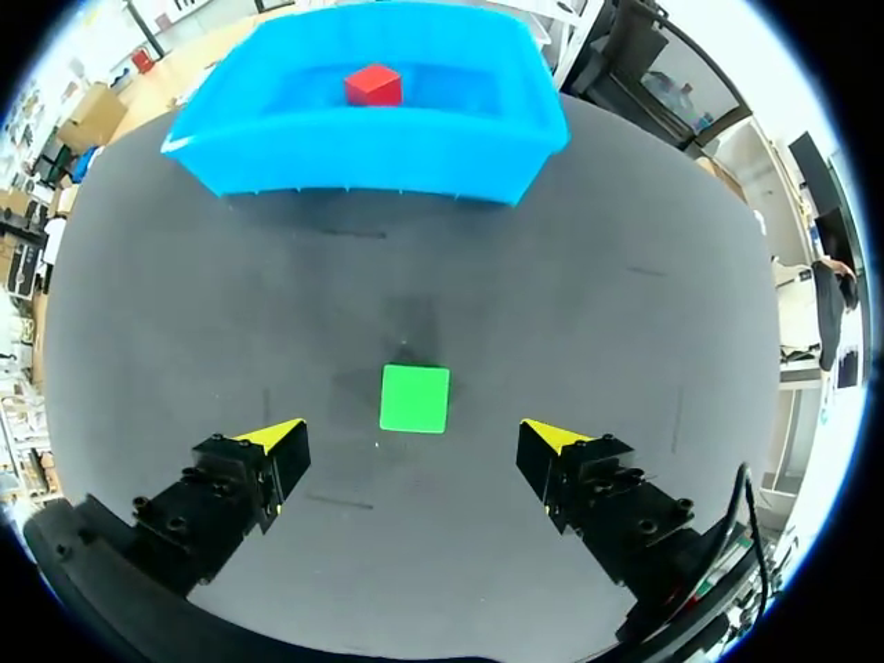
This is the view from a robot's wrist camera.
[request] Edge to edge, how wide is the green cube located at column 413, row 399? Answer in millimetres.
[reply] It measures about 29mm.
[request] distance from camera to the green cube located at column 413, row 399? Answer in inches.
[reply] Approximately 4.8in.
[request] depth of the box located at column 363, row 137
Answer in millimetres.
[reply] Depth: 115mm.
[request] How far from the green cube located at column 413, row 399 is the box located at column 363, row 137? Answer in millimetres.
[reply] About 122mm, straight-line.
